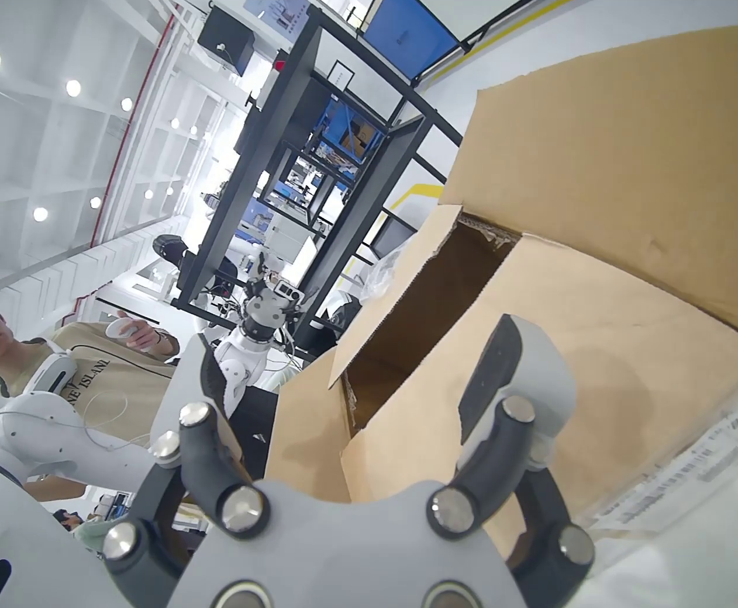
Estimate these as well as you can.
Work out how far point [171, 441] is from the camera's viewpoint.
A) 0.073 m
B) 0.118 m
A
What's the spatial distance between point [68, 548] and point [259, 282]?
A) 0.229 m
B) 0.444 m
B
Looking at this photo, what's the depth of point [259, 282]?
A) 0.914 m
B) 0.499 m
B
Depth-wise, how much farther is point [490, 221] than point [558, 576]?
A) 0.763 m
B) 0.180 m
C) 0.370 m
B
